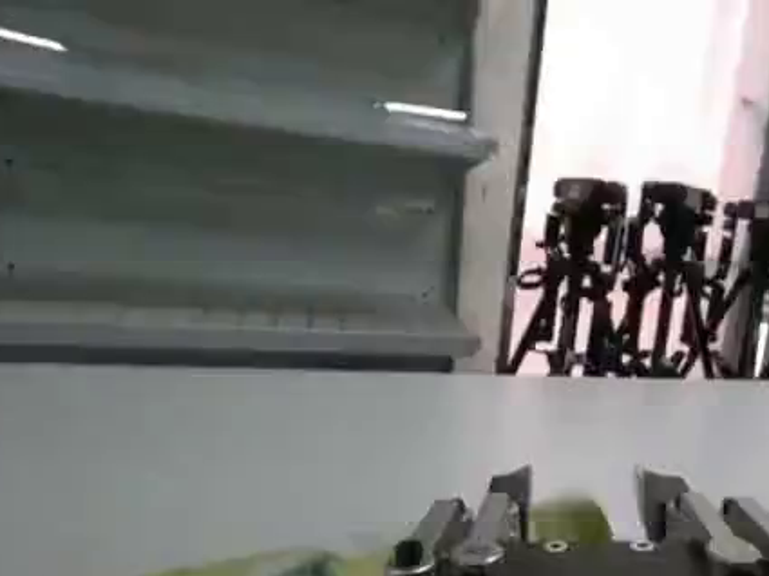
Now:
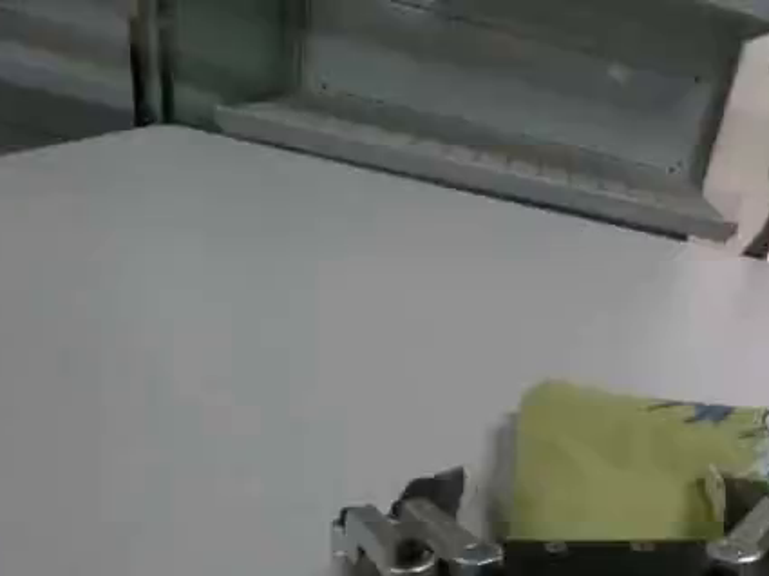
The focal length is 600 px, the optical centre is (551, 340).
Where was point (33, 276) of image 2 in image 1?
out of view
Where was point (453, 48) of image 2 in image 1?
[169, 211]
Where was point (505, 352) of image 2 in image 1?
[68, 553]
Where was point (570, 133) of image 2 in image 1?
[315, 276]
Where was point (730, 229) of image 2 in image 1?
[476, 343]
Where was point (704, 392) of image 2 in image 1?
[321, 536]
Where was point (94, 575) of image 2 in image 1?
out of view
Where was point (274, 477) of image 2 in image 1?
out of view
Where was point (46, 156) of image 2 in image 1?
out of view
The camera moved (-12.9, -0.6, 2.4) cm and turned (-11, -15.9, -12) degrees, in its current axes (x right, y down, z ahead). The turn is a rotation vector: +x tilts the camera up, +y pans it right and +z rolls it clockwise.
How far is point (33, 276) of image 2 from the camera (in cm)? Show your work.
Match in image 1: out of view, so can't triangulate
Depth by eye ≈ 28.3 cm
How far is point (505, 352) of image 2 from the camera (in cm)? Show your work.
Match in image 1: (68, 553)
Lens distortion: small
Corrected for the turn = (68, 553) rotated by (11, 15.9, 12) degrees = (291, 339)
Disparity in x = 291 - 505 = -214 px
Pixels from centre = 291 - 551 = -260 px
Depth = (focal length * move right - pixels from centre * move ahead) / disparity = (600 * (-12.9) - (-260) * 2.4) / (-214) = (-7740 - (-624)) / (-214) = -7116 / (-214) = 33.3 cm
